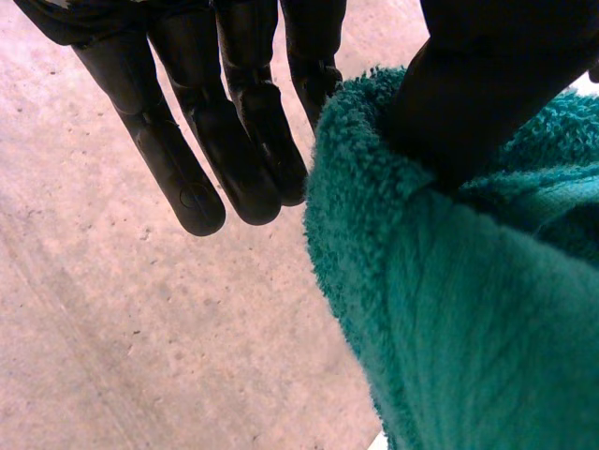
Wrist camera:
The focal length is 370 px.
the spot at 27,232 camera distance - 23.2 inches
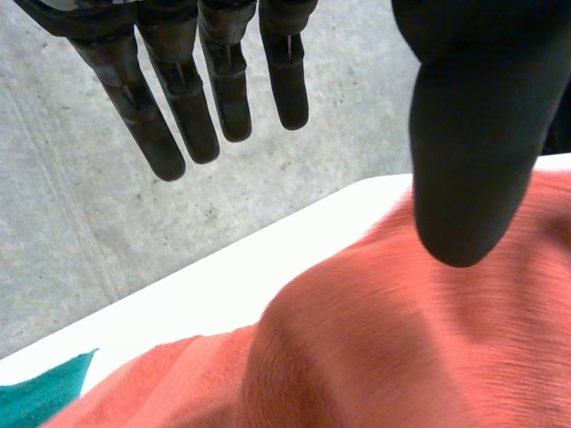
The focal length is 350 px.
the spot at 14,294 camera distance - 20.0 inches
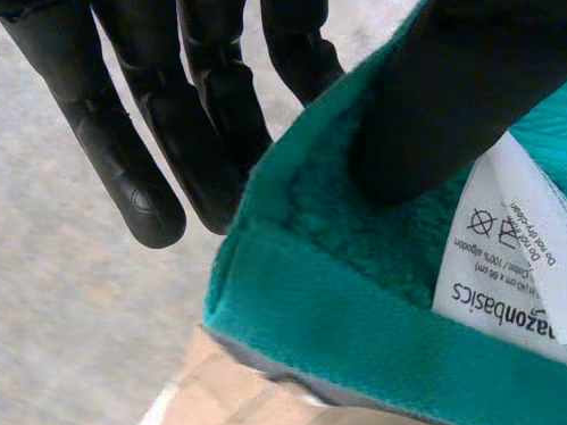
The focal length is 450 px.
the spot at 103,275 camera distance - 22.4 inches
